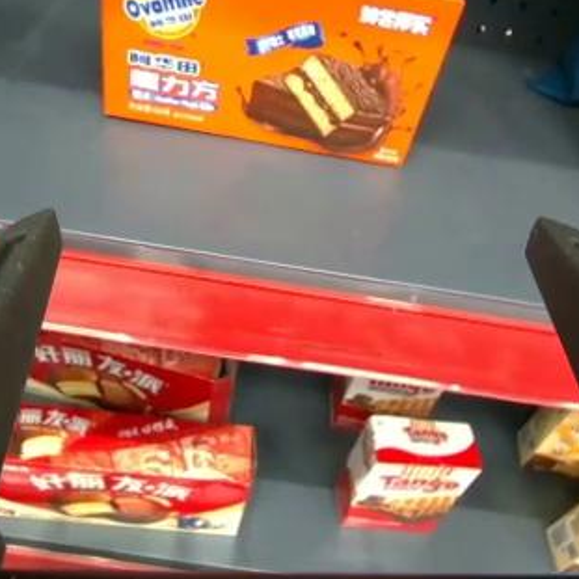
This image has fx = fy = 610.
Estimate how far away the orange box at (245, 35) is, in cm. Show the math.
Physical size ≈ 18.8 cm
Endpoints: (102, 10), (438, 69)
Apparent size = √((438 − 102)² + (69 − 10)²) = 341 px
Distance = focal length × physical size / apparent size = 610 × 18.8 / 341 = 33.6 cm
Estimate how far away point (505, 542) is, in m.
0.664
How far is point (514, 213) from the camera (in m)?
0.362
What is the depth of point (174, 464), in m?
0.556
